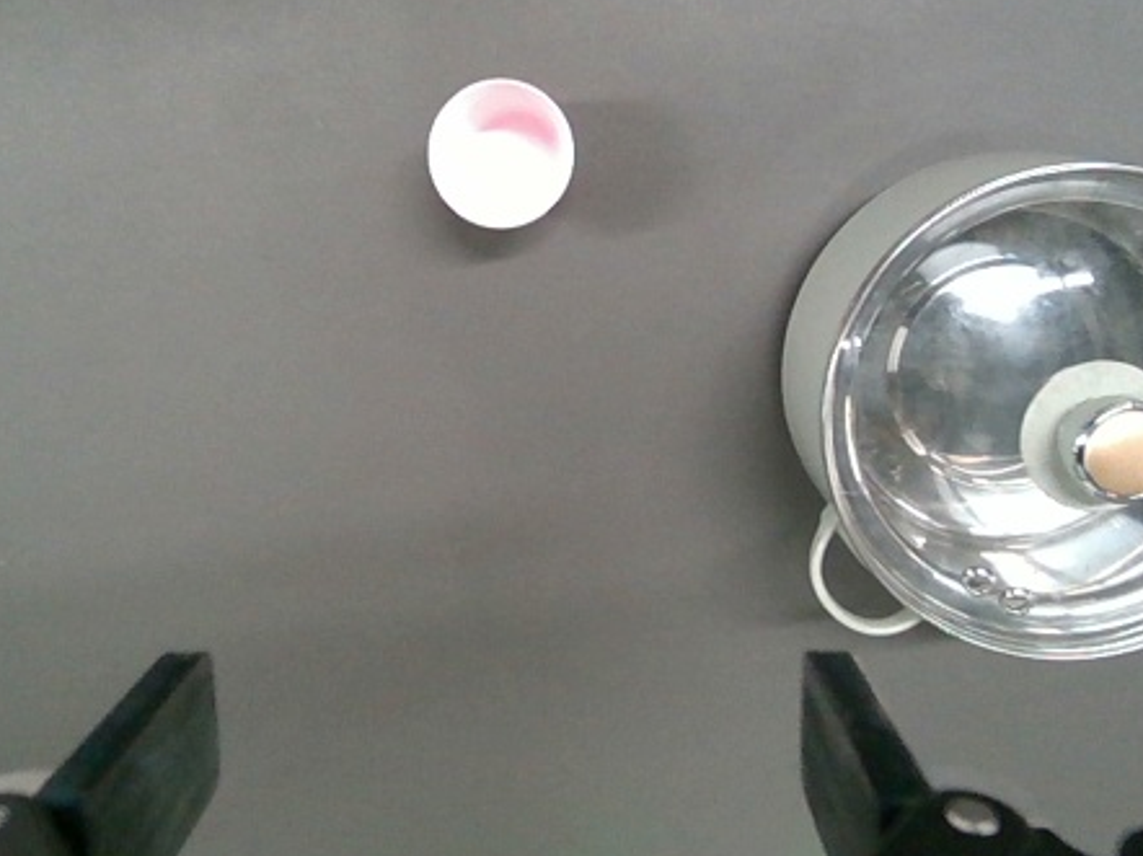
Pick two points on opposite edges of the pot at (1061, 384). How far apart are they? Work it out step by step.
Physical span: about 23.7 cm
Edges: (1057, 159), (1057, 655)
Span in pixels = 655 - 159 = 496 px
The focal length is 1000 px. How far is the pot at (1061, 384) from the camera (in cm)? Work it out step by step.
Distance = focal length * physical span / span in pixels = 1000 * 23.7 / 496 = 47.8 cm
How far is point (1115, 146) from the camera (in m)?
0.58
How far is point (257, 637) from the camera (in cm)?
66.7
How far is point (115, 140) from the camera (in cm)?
61.7
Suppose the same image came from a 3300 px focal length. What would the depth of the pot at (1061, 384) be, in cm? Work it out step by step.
Distance = focal length * physical span / span in pixels = 3300 * 23.7 / 496 = 157.7 cm
